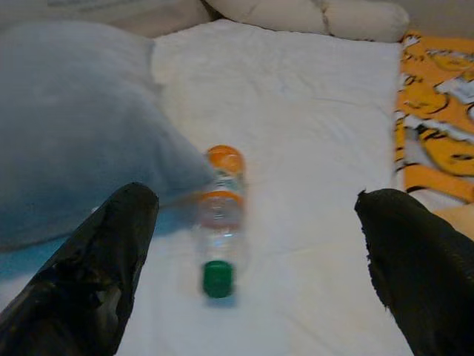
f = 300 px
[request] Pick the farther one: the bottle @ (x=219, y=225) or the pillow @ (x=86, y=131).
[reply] bottle
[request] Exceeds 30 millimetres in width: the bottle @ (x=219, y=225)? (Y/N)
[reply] Y.
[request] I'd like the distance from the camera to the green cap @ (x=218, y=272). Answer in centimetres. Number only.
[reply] 26.3
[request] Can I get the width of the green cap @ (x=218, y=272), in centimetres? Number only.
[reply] 2.5
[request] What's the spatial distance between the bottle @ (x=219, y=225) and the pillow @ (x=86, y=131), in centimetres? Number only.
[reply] 15.6
